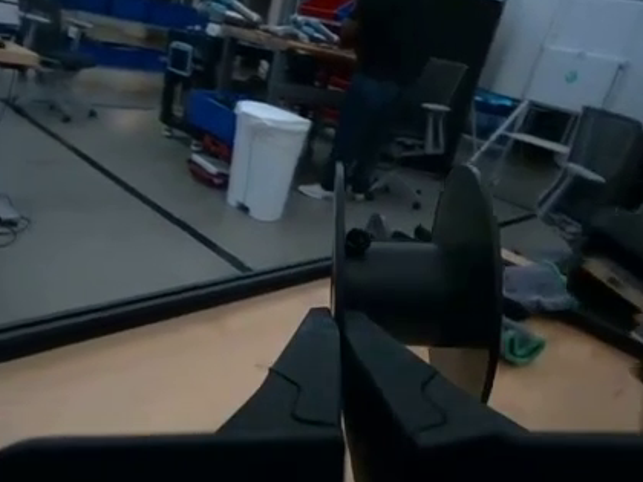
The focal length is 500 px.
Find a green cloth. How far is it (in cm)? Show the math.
Position in the image: (522, 345)
Edge pixels: (510, 363), (527, 329)
Apparent size = sqrt((527 - 510)^2 + (363 - 329)^2) = 38 px
True size: about 4.0 cm
Depth = focal length * true size / apparent size = 500 * 4.0 / 38 = 52.6 cm
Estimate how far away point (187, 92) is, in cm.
374.1
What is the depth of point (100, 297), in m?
1.796
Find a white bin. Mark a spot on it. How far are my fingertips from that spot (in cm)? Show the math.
Where the fingertips would meet: at (346, 337), depth: about 11.0 cm
White bin: at (271, 129), depth: about 261.9 cm
Ahead = object depth - fingertip depth = 261.9 - 11.0 = 250.9 cm
Right of the fingertips: about -16.0 cm
Down from the fingertips: about -66.0 cm
Straight-line distance = sqrt(ahead^2 + right^2 + down^2) = sqrt(250.9^2 + (-16.0)^2 + (-66.0)^2) = 259.9 cm
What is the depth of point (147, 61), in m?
4.645
